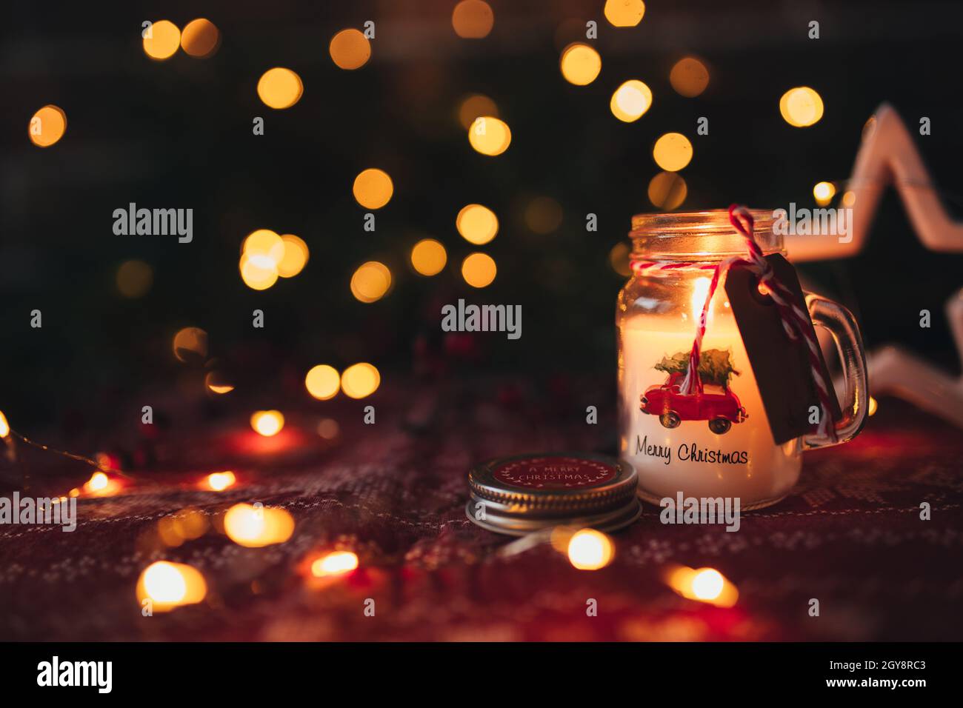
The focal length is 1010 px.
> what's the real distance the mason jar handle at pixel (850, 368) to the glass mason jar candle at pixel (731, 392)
roughly 50 mm
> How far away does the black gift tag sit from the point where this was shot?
roughly 360 mm
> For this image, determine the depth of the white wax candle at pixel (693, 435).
roughly 369 mm
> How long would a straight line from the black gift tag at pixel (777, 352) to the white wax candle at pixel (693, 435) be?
roughly 43 mm
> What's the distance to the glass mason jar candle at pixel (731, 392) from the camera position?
roughly 365 mm
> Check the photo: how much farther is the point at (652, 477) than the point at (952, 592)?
roughly 71 mm
